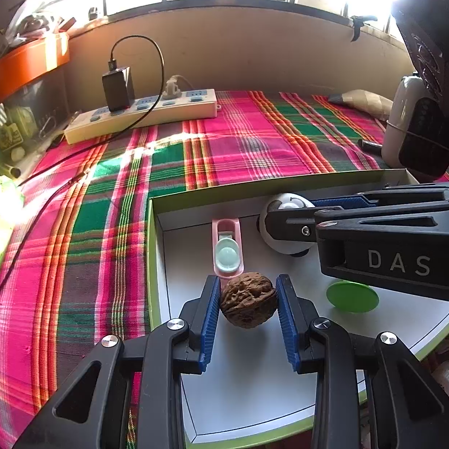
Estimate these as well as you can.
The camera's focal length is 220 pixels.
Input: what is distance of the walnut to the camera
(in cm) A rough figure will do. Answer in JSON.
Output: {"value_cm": 10}
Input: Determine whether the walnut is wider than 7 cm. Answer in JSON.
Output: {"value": false}
